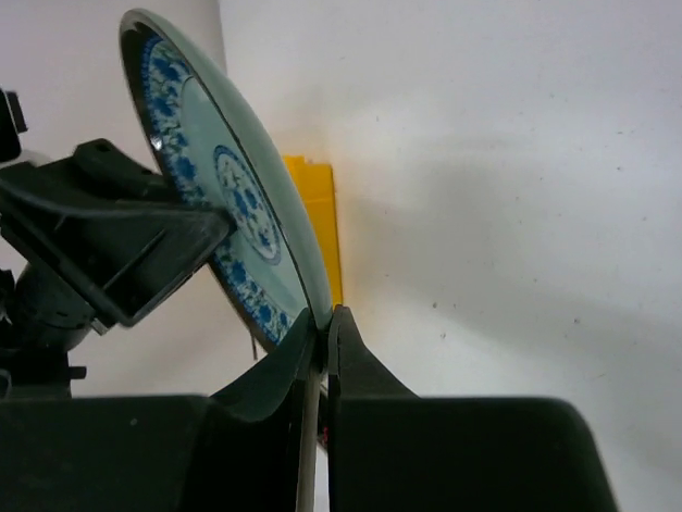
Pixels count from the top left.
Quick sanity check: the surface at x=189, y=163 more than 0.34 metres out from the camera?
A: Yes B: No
B
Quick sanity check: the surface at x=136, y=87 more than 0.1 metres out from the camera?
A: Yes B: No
A
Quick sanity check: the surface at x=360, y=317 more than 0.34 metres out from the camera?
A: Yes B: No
A
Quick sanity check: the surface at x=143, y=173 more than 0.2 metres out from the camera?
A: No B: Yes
B
